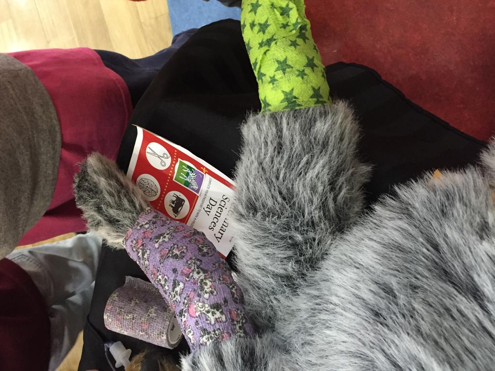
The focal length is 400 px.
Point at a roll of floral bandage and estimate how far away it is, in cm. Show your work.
Position in the image: (142, 314)
Edges: (112, 294), (180, 339)
Span in pixels = √((180 - 112)² + (339 - 294)²) = 82 px
Physical span ≈ 8.1 cm
Depth = focal length · physical span / span in pixels = 400 · 8.1 / 82 = 39.5 cm
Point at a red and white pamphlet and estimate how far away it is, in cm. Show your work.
Position in the image: (183, 186)
Edges: (136, 141), (232, 244)
Span in pixels = √((232 - 136)² + (244 - 141)²) = 141 px
Physical span ≈ 14.0 cm
Depth = focal length · physical span / span in pixels = 400 · 14.0 / 141 = 39.7 cm
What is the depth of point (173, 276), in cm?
32.2
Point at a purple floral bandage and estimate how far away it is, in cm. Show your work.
Position in the image: (188, 279)
Edges: (140, 214), (235, 336)
Span in pixels = √((235 - 140)² + (336 - 214)²) = 155 px
Physical span ≈ 12.3 cm
Depth = focal length · physical span / span in pixels = 400 · 12.3 / 155 = 31.7 cm
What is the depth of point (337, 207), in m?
0.299
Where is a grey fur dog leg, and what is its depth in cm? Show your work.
Position in the image: (294, 200)
Edges: (255, 324), (322, 106)
Span in pixels = √((322 - 255)² + (324 - 106)²) = 228 px
Physical span ≈ 17.5 cm
Depth = focal length · physical span / span in pixels = 400 · 17.5 / 228 = 30.7 cm
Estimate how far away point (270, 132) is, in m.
0.321
